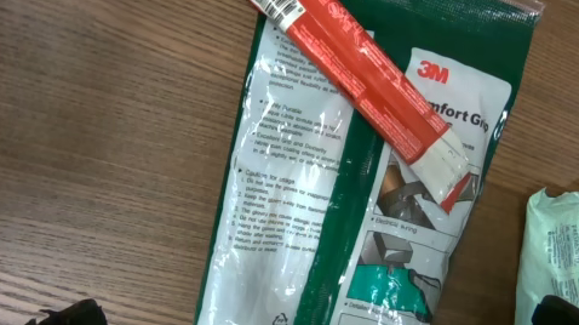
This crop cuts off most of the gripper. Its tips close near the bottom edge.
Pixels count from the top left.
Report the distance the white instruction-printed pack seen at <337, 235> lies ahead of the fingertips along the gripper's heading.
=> about 97 mm
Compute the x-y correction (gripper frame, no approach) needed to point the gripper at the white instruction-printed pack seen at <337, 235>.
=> 5 mm to the right, then 40 mm down
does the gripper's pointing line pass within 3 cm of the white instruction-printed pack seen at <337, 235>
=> no
